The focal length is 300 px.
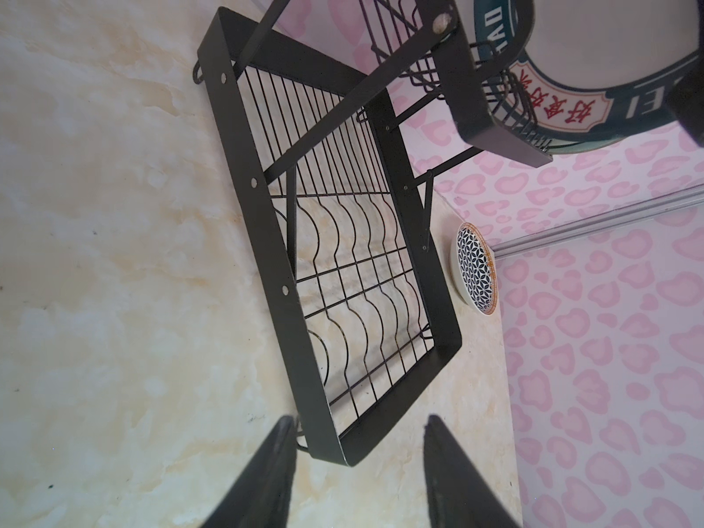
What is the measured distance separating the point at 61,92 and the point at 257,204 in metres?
0.161

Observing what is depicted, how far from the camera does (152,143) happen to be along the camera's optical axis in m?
0.271

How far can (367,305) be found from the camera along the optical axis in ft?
1.353

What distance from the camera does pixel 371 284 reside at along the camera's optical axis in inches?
16.74

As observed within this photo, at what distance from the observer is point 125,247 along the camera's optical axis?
0.782 feet

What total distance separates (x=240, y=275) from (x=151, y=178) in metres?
0.109

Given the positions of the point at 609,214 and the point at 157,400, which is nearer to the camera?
the point at 157,400

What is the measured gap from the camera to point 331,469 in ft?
1.053

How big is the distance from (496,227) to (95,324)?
0.877 meters

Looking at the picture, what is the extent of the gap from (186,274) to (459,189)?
0.647 metres

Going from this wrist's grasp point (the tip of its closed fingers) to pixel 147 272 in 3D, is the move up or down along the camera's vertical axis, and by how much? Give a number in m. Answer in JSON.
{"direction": "up", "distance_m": 0.044}

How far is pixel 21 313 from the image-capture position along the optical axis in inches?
7.55

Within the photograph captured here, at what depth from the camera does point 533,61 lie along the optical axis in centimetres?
21.3

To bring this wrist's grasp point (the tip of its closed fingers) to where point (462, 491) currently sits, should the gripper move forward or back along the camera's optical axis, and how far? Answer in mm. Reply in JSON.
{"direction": "back", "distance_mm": 32}

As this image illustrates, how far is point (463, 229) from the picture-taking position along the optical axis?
2.236 ft

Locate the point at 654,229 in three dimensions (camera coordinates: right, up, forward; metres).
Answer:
(0.713, 0.077, 0.675)

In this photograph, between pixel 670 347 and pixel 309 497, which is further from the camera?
pixel 670 347

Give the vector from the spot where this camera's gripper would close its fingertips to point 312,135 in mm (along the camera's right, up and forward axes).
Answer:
(-32, 139, 122)

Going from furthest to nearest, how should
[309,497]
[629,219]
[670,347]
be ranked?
[629,219], [670,347], [309,497]

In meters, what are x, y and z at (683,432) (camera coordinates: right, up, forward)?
(0.632, -0.300, 0.545)

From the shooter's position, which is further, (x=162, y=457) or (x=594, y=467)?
(x=594, y=467)

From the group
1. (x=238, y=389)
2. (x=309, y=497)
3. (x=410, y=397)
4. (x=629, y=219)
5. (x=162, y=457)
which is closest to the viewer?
(x=162, y=457)

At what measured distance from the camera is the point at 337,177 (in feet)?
1.375

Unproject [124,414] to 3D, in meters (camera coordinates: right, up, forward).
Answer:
(-0.162, -0.101, 0.215)

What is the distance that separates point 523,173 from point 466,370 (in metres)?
0.431

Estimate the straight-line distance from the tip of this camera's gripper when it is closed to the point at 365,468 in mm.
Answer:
316

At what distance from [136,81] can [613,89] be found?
38.0 cm
